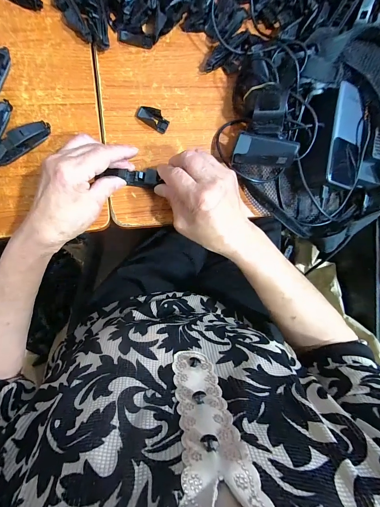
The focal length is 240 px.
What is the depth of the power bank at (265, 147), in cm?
29.6
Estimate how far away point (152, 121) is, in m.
0.302
